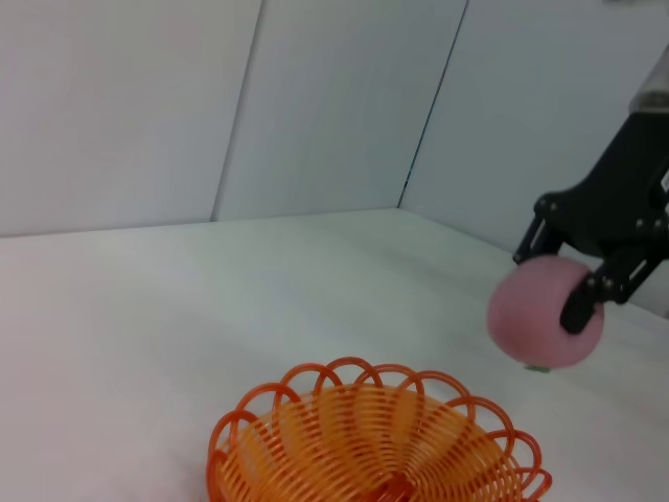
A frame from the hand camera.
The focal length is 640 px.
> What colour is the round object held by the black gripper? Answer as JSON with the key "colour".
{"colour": "pink"}
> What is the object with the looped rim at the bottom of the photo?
A woven-style basket
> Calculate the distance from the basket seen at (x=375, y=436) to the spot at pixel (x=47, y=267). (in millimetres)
251 mm
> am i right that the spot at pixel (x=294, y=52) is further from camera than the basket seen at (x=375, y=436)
Yes
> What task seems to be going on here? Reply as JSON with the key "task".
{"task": "moving a round fruit-like object with a gripper, probably to or from the basket"}
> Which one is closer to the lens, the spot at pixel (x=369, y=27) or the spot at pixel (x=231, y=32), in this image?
The spot at pixel (x=231, y=32)
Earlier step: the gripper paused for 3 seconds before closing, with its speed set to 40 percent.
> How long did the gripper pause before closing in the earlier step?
The gripper paused for 3 seconds before closing.
